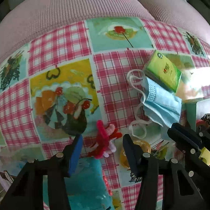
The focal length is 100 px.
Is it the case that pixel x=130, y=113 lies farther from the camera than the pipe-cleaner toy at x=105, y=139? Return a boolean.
True
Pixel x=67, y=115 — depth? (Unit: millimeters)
143 millimeters.
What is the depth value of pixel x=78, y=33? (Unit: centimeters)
14.4 centimeters.
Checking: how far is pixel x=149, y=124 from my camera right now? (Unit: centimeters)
14.9 centimeters.
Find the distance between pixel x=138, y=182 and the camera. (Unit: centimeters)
14.6 centimeters.
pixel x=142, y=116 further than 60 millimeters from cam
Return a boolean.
True
